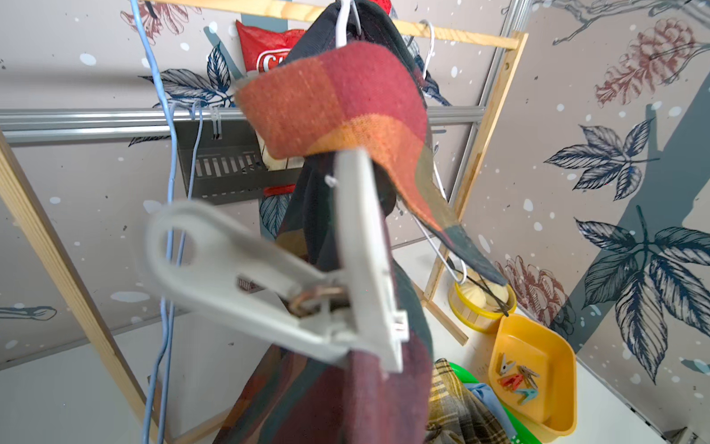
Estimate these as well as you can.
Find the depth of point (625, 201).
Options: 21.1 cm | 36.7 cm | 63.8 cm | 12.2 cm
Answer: 63.8 cm
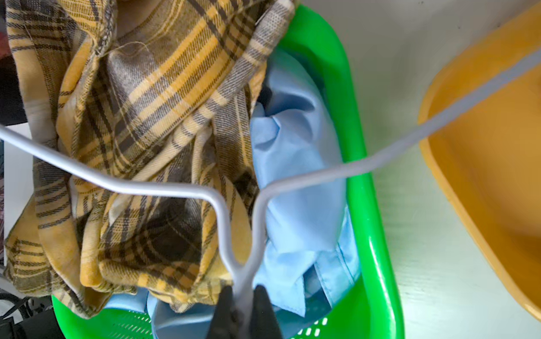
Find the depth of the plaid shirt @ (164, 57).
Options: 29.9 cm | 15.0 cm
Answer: 15.0 cm
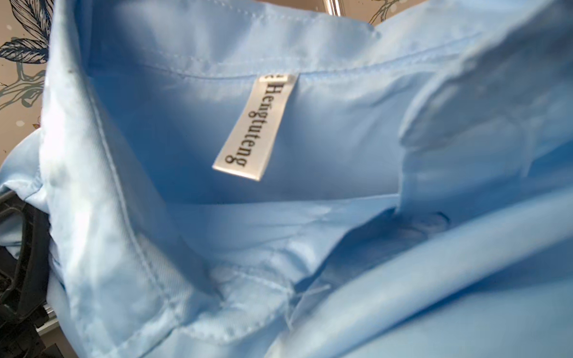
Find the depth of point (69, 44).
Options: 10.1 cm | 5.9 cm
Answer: 10.1 cm
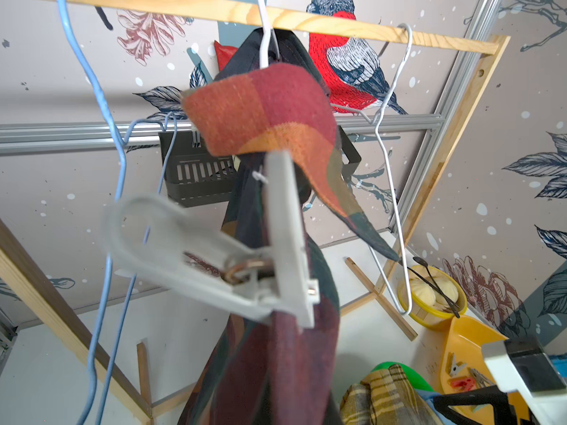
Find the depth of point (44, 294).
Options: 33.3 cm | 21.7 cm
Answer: 21.7 cm
